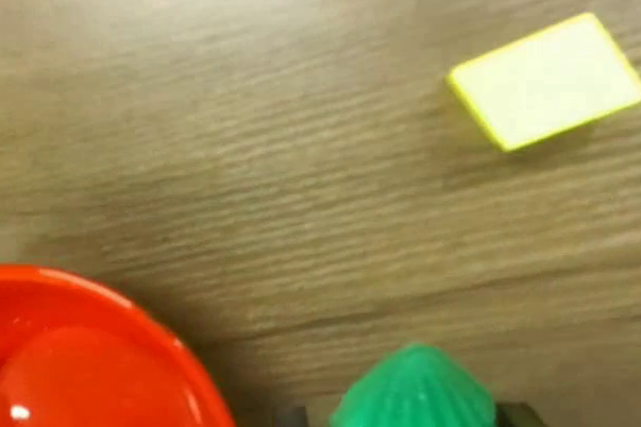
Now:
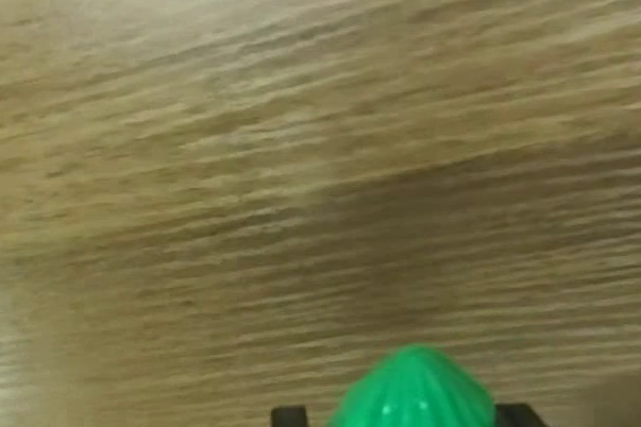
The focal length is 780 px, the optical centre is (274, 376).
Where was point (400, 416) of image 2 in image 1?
moved
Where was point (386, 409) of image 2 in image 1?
moved
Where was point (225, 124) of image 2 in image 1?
out of view
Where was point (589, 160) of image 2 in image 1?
out of view
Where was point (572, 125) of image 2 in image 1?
out of view
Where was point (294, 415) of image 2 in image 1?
on the gripper
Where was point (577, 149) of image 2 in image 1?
out of view
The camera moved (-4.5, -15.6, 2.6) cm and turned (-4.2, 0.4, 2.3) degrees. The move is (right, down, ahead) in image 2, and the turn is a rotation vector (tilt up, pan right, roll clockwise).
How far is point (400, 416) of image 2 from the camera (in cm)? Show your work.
Same point in image 1: it moved, so can't triangulate
Depth by eye ≈ 14.9 cm
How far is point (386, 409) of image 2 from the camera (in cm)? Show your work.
Same point in image 1: it moved, so can't triangulate
Depth by eye ≈ 15.1 cm
